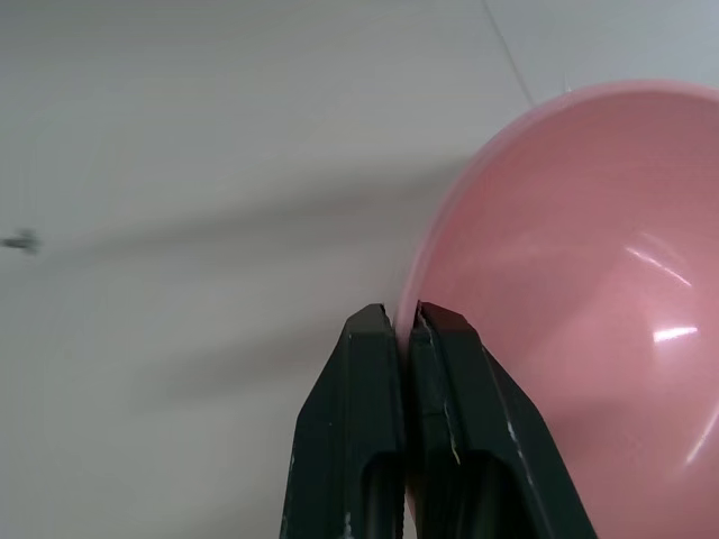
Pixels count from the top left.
The depth of the pink bowl at pixel <583, 280> is 13.1 cm.
Seen from the camera, of the spot at pixel <375, 309> and the spot at pixel <654, 439> the further one is the spot at pixel <654, 439>.
As the crow flies, the pink bowl at pixel <583, 280> to the spot at pixel <484, 288> is 3.5 cm.
Looking through the camera, the spot at pixel <677, 450> is about 13.5 cm away.
In this photo, of the spot at pixel <401, 338> and the spot at pixel <600, 236>, the more distant one is the spot at pixel <600, 236>.
The range from the camera to the spot at pixel <484, 288> is 12.0 cm.
From the look of it, the spot at pixel <610, 439> is 13.3 cm from the camera.
